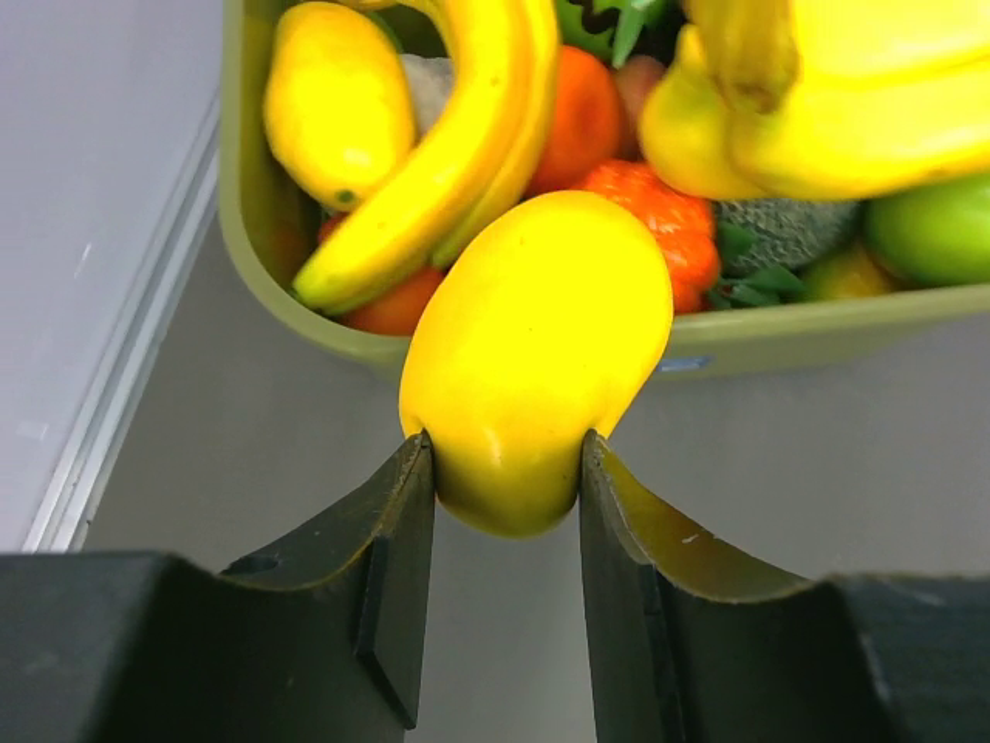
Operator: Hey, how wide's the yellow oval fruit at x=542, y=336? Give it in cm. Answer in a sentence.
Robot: The yellow oval fruit at x=542, y=336 is approximately 5.6 cm in width.
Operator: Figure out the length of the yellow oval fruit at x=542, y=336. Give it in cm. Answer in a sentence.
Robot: The estimate for the length of the yellow oval fruit at x=542, y=336 is 9.0 cm.
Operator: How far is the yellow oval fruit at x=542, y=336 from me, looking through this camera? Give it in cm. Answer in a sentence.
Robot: The yellow oval fruit at x=542, y=336 is at a depth of 13.7 cm.
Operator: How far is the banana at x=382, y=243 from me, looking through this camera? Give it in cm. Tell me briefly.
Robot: The camera depth at the banana at x=382, y=243 is 22.9 cm.
